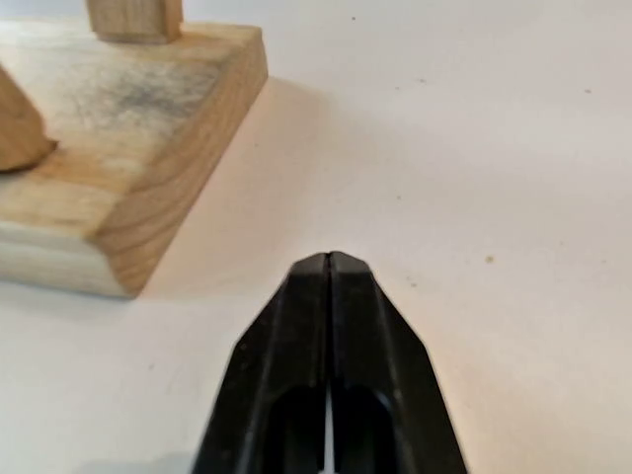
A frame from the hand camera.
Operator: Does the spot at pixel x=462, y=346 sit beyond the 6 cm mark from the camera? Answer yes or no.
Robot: yes
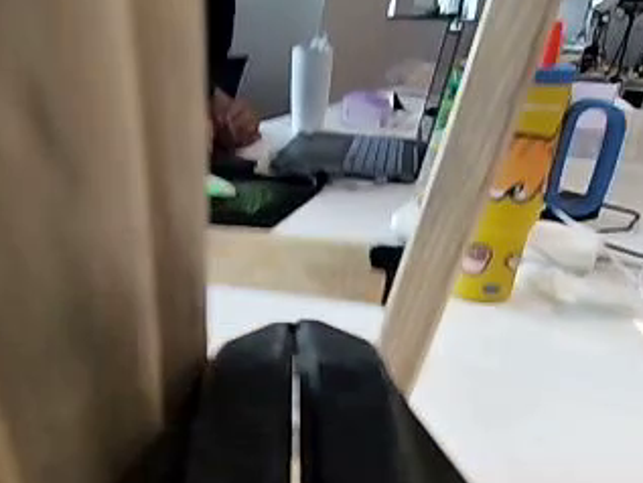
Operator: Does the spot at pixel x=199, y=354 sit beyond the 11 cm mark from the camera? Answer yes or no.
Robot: no
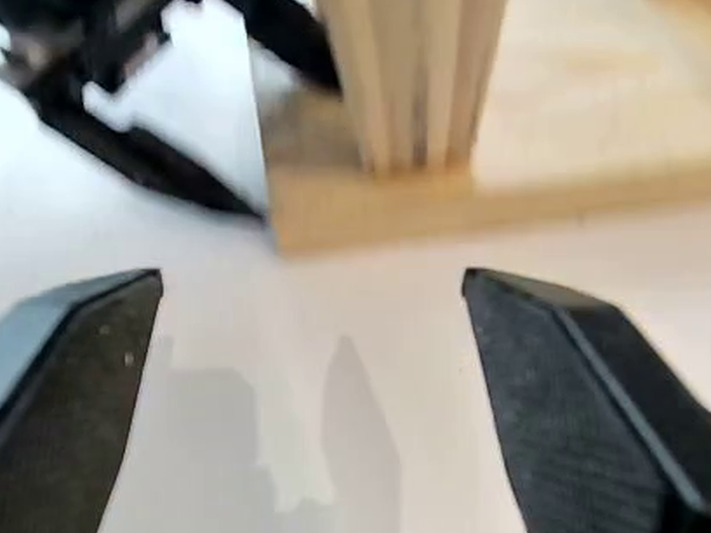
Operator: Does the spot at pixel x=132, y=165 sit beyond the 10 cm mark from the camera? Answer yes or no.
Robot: yes
